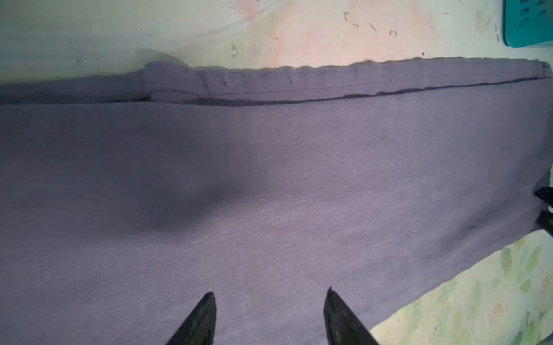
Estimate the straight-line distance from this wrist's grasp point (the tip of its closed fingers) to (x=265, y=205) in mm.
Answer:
72

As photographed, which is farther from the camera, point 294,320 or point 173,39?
point 294,320

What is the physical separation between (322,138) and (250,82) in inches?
2.89

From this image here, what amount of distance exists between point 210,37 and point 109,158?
0.102 m

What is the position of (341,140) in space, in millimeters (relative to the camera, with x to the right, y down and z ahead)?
(63, -34, 177)

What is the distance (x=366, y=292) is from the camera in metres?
0.208

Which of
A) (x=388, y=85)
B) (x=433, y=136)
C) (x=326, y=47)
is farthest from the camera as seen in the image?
(x=433, y=136)

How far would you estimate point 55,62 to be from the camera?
4.37 inches

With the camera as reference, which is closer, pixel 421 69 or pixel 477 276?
pixel 421 69

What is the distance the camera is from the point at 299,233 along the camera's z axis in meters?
0.173

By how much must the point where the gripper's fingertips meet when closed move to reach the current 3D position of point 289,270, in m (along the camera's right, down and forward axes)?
(0.015, 0.026, 0.078)

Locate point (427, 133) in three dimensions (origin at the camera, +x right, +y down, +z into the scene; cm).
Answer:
(17.2, -4.8, 21.3)

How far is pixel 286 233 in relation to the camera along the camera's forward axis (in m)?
0.169

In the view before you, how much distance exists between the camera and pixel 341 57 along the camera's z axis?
0.558 ft

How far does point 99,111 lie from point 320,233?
185mm

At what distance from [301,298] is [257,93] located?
0.174 metres

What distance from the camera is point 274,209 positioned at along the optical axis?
6.42 inches

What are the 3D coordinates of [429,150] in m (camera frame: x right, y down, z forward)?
(0.176, -0.030, 0.216)

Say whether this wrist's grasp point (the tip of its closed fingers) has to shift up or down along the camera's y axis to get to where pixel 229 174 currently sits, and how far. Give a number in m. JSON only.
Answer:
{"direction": "up", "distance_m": 0.054}

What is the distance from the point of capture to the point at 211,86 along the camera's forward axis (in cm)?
13.9

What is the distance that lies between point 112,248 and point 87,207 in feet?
0.096

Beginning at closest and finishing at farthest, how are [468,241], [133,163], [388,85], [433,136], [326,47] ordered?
[133,163] → [326,47] → [388,85] → [433,136] → [468,241]

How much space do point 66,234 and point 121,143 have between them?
62 mm

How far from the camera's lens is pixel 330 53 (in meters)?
0.166

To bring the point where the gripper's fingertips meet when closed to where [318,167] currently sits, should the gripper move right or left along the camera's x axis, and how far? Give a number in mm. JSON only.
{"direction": "right", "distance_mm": 41}

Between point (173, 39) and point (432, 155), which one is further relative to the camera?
point (432, 155)

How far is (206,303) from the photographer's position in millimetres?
82
